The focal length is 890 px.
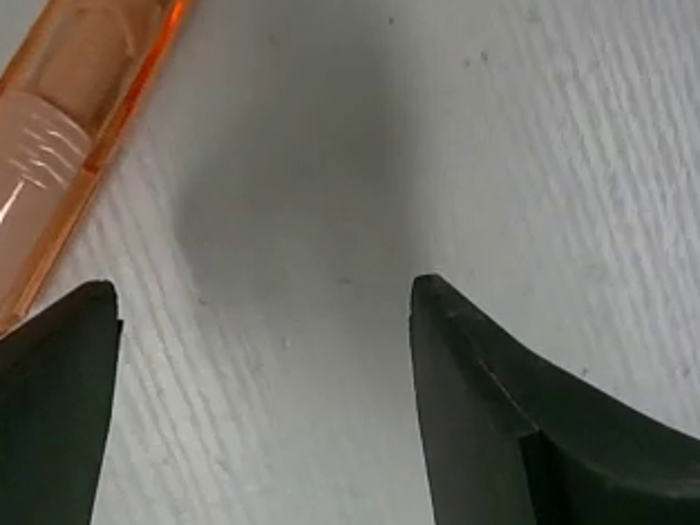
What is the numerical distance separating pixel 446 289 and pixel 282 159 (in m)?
0.045

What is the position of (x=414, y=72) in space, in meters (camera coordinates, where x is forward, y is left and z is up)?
(0.159, -0.012, 0.035)

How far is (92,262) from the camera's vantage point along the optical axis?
17.3cm

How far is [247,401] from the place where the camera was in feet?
0.595

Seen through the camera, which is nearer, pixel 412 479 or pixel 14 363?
pixel 14 363

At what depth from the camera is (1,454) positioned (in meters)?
0.090

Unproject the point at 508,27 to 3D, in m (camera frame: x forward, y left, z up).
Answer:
(0.156, -0.028, 0.042)

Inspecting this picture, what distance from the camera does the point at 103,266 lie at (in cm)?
17.4

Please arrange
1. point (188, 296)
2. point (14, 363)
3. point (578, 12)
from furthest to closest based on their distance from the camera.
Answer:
1. point (188, 296)
2. point (578, 12)
3. point (14, 363)

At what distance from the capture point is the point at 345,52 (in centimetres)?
15.8

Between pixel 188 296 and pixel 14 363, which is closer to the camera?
pixel 14 363

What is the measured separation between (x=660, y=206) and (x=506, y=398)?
3.39 inches

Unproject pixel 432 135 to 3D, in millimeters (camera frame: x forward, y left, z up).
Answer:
(163, -15, 24)

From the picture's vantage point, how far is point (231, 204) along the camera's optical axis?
0.169 meters

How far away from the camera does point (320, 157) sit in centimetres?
16.5

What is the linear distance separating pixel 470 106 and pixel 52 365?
0.089 metres

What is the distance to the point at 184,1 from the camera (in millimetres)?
152

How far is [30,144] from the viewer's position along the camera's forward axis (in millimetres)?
154

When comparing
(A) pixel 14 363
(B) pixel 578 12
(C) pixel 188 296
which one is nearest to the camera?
(A) pixel 14 363

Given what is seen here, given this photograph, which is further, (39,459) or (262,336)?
(262,336)

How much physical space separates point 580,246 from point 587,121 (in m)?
0.024

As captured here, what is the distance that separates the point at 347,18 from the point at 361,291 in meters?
0.052
